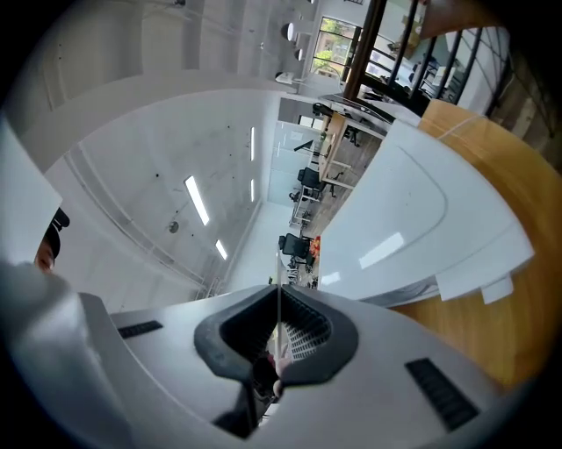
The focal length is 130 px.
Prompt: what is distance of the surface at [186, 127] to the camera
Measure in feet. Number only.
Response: 6.7

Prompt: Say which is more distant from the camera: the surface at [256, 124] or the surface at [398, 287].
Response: surface at [256, 124]

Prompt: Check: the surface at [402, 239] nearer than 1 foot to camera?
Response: Yes

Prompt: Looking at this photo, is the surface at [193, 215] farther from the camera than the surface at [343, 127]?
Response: Yes

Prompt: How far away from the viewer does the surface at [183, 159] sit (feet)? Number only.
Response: 7.6

